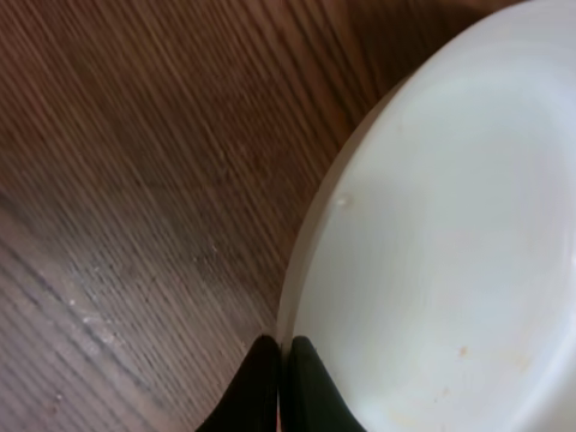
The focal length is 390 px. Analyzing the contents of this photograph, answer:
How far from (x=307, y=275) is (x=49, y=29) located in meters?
0.14

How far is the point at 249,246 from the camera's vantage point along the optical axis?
0.17m

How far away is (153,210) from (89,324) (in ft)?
0.20

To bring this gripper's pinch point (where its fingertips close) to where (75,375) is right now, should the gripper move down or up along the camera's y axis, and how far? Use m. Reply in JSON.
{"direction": "down", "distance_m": 0.040}

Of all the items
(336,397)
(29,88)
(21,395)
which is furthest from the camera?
(21,395)

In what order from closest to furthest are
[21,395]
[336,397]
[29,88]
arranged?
1. [336,397]
2. [29,88]
3. [21,395]

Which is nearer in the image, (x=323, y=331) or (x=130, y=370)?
(x=323, y=331)

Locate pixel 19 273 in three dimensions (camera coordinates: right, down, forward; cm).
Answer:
(-11.7, 2.5, 16.7)

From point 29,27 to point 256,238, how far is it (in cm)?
12.3

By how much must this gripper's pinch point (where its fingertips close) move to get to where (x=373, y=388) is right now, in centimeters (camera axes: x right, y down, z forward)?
(2.8, 1.8, 2.3)

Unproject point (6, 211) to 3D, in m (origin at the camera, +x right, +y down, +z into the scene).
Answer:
(-0.119, -0.002, 0.161)

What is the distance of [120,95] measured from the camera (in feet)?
0.52

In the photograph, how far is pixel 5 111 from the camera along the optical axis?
0.15 metres

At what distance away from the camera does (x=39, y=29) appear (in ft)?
0.49

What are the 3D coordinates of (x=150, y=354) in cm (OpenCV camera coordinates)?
(-6.4, 6.5, 18.1)

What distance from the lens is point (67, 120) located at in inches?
6.17

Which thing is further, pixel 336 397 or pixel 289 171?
pixel 289 171

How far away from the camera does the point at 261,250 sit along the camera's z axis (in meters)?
0.17

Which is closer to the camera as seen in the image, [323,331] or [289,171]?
[323,331]

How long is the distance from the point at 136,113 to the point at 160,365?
0.12 metres

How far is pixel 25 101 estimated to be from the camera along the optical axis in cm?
15.4

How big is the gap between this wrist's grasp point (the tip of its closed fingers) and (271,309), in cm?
8.7

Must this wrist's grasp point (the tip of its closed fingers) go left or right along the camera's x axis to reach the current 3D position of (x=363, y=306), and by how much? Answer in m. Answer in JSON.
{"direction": "right", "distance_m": 0.023}

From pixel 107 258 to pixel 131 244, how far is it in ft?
0.04

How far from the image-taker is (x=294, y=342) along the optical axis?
0.286ft

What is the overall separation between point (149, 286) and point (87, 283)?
27mm

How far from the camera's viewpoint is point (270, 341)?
8.9 cm
